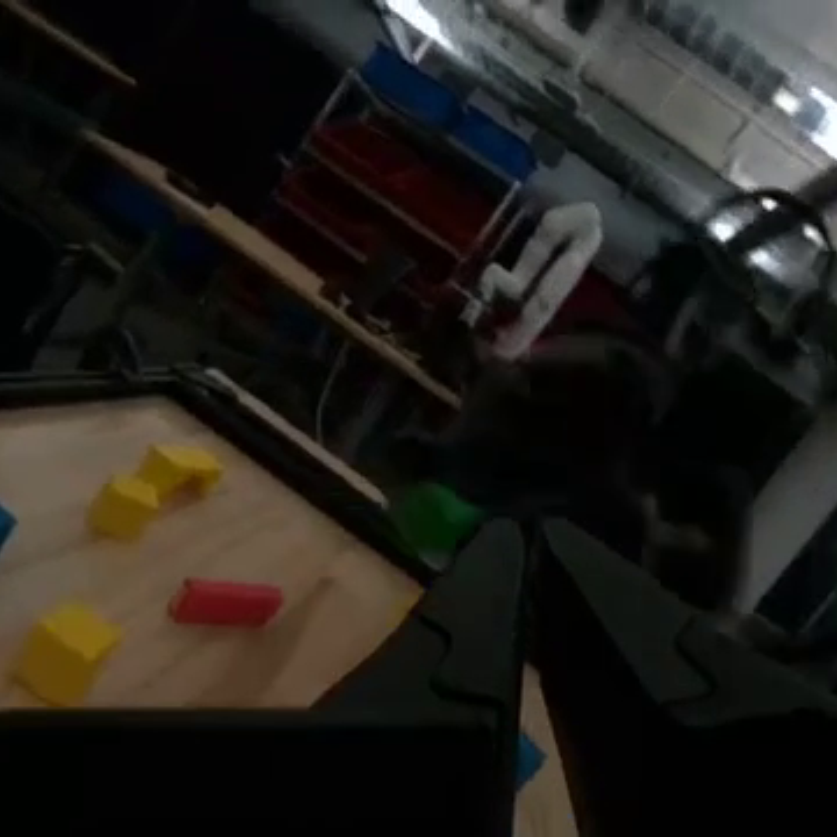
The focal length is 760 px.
If a person described the green block near (433,514) as being to the left of the small red block near (210,603) here, did they make an error?
Yes
Relative to the small red block near (210,603), does the gripper go toward or away from it when sliding slightly right in the camera's view?
Away from
